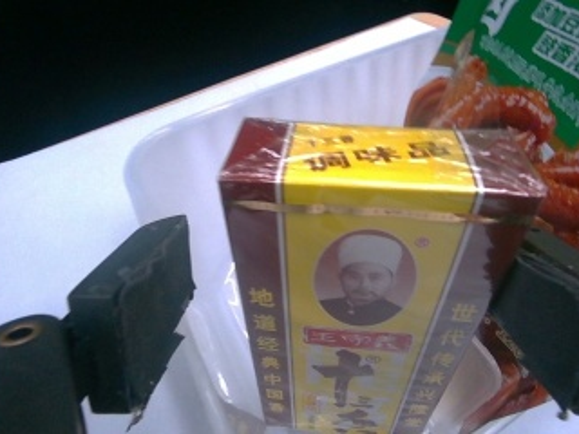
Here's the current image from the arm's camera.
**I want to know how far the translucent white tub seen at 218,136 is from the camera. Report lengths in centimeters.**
About 17.4 cm.

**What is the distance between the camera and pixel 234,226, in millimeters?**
About 79 mm.

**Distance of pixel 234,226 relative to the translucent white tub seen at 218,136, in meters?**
About 0.104 m.

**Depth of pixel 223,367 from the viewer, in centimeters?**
About 18.5 cm.

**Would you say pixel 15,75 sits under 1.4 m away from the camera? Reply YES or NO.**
YES.

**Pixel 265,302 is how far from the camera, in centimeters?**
About 9.8 cm.

